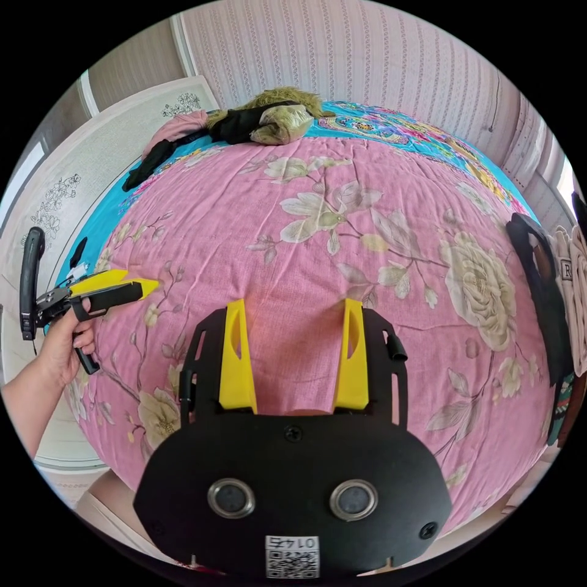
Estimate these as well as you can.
Along the camera's viewing axis, the spot at [324, 391] is 13.6 centimetres out.
Along the camera's viewing axis, the spot at [292, 290] is 17.6 centimetres out.
Along the camera's viewing axis, the spot at [169, 211] is 25.5 centimetres out.
Along the camera's viewing axis, the spot at [188, 317] is 16.4 centimetres out.
Along the camera's viewing axis, the spot at [213, 199] is 24.7 centimetres out.
Along the camera's viewing axis, the spot at [448, 298] is 15.9 centimetres out.
The camera's distance to the spot at [274, 382] comes out to 14.2 centimetres.
